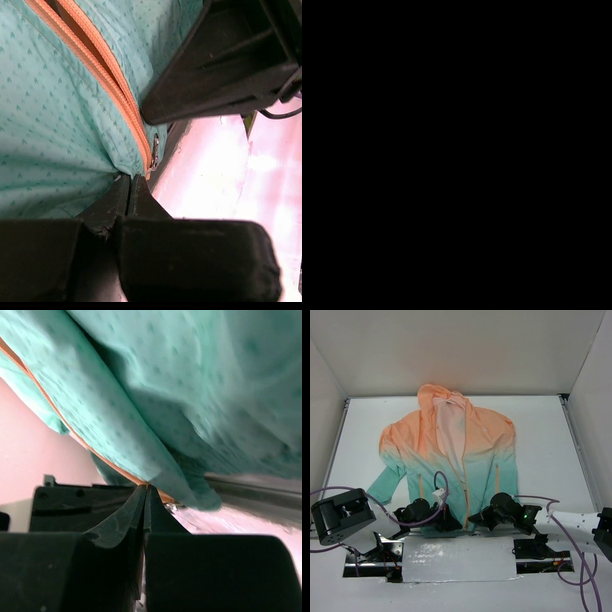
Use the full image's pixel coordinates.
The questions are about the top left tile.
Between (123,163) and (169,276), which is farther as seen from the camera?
(123,163)

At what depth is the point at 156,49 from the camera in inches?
7.44

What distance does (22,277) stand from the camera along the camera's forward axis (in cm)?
2.9

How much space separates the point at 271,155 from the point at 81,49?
39.7cm

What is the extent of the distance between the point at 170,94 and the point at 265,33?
0.058 meters

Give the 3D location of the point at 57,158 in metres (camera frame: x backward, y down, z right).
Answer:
(-0.124, 0.004, -0.048)

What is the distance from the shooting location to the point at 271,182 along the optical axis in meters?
0.426

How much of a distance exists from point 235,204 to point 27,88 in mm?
266

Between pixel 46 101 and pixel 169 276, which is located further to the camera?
pixel 46 101

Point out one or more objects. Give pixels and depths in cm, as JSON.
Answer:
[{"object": "small metal slider", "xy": [155, 151], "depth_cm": 16.5}]

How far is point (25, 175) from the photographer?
11.5 cm

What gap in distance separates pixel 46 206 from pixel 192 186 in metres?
0.143

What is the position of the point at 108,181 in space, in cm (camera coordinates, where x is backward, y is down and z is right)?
(-15.3, 1.9, -2.7)

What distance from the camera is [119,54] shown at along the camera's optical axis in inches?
5.40

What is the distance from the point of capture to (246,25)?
14.5 cm

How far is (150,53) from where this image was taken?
178mm

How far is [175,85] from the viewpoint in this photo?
0.458 feet

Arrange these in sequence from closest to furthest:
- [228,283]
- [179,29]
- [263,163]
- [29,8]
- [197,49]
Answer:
[228,283] < [29,8] < [197,49] < [179,29] < [263,163]
